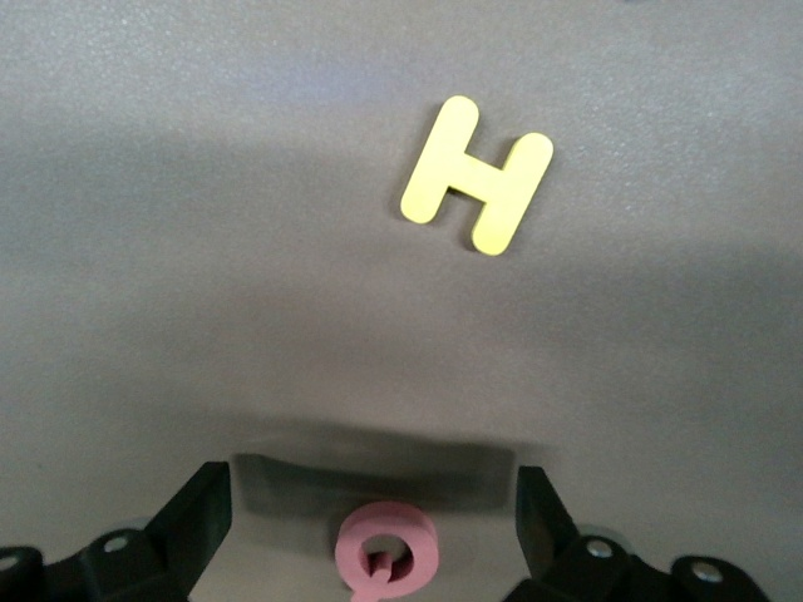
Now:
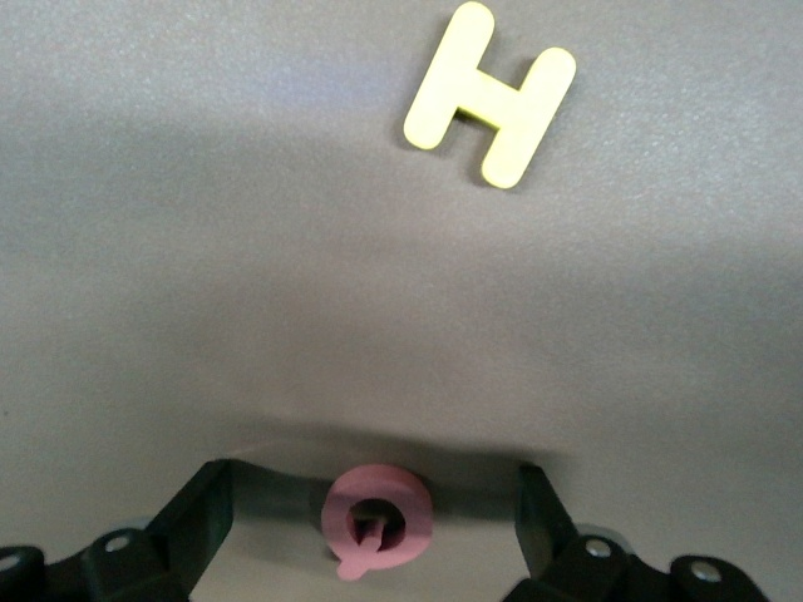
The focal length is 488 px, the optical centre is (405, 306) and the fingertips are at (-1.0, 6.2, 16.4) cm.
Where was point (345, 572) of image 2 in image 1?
[358, 600]
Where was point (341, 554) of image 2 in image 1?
[354, 585]
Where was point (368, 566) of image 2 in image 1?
[379, 596]
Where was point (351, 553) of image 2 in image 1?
[363, 584]
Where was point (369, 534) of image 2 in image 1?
[380, 567]
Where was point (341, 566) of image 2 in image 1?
[354, 596]
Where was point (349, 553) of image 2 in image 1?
[361, 584]
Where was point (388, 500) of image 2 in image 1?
[397, 535]
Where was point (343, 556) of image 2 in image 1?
[355, 586]
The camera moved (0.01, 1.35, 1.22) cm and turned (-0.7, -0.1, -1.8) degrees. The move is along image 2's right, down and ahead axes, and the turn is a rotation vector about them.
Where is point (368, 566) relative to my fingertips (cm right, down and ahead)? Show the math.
In image 1: (379, 596)
Lens distortion: small, but the shift is too small to rely on once the turn is undone
Depth: about 14.6 cm
Right of the camera = (x - centre x) * depth / focal length = (368 - 405) * 14.6 / 488 = -1.1 cm
Down from the camera = (y - centre y) * depth / focal length = (566 - 306) * 14.6 / 488 = 7.8 cm
Offset = (right, down, depth) - fingertips = (-1.1, 7.8, 14.6) - (-1.0, 6.2, 16.4) = (-0.1, 1.6, -1.8) cm
Between the fingers? maybe
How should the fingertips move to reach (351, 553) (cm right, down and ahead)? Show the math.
In image 1: (363, 584)
Lens distortion: small
With the camera's turn undone = (363, 584) rotated by (0.7, 0.1, 1.8) degrees = (356, 575)
Disparity in y = 575 - 553 = 22 px
Pixels from centre = 575 - 306 = 269 px
Depth = (focal length * move down - pixels from centre * move ahead) / disparity = (488 * 1.35 - 269 * 1.22) / 22 = (658.8 - 328.18) / 22 = 330.62 / 22 = 15.0 cm
Right of the camera = (x - centre x) * depth / focal length = (351 - 405) * 15.0 / 488 = -1.7 cm
Down from the camera = (y - centre y) * depth / focal length = (553 - 306) * 15.0 / 488 = 7.6 cm
Offset = (right, down, depth) - fingertips = (-1.7, 7.6, 15.0) - (-1.0, 6.2, 16.4) = (-0.7, 1.4, -1.4) cm
Between the fingers? maybe
